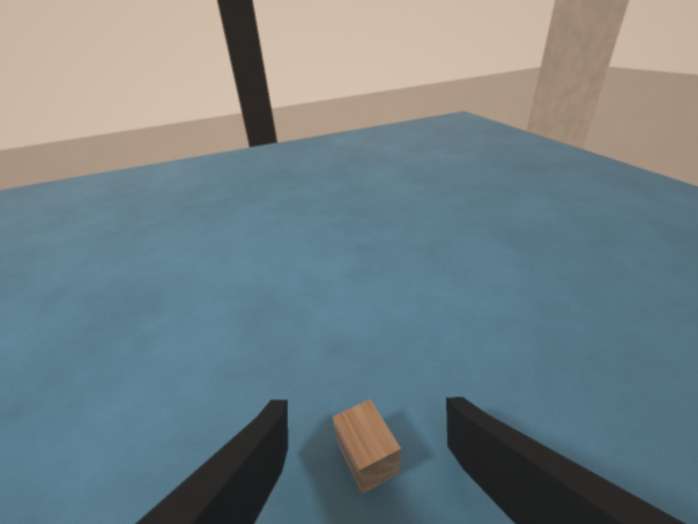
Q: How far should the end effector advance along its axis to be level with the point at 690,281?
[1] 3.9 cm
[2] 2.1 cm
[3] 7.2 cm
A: 3
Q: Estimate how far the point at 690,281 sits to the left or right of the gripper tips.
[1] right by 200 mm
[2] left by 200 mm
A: 1
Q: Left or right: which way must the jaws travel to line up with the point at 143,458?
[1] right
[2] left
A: 2
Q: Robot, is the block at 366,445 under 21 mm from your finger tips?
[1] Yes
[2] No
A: 1
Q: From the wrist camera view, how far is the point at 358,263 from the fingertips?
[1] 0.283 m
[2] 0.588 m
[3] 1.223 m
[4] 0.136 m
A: 4
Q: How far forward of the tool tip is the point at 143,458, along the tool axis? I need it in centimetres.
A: 1.4 cm
